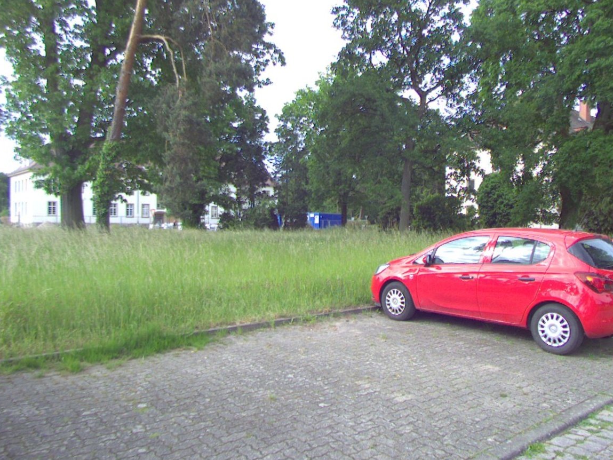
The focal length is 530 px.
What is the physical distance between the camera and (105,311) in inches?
263

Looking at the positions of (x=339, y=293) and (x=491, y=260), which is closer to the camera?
(x=491, y=260)

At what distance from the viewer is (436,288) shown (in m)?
7.75

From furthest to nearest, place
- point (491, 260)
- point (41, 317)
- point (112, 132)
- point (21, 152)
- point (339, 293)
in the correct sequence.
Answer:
point (21, 152), point (112, 132), point (339, 293), point (491, 260), point (41, 317)

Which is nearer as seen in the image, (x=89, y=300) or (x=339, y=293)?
(x=89, y=300)

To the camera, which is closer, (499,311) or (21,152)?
(499,311)

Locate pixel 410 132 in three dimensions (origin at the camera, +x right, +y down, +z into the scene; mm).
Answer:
(5338, -4826, 26995)

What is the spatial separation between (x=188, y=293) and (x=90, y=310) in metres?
1.39

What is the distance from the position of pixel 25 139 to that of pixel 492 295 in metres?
27.3

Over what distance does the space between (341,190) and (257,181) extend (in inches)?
343

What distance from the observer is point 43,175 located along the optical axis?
87.1 feet

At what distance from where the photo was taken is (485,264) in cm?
719

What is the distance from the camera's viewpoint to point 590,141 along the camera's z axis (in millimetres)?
31891

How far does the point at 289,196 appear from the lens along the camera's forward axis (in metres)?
53.4

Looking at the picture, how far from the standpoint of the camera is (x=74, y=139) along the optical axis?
2814 cm

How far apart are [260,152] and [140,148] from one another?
29842mm

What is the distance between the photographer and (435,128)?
30.1 m

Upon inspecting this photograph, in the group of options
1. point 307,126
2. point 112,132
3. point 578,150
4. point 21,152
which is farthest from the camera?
point 307,126

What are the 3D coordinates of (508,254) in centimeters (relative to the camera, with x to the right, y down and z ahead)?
(276, 32, 722)

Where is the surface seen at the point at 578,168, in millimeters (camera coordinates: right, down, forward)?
(16574, -3595, 32023)

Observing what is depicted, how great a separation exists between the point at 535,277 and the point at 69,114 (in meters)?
24.1

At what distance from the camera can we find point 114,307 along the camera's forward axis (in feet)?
22.7

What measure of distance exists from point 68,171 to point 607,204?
151ft
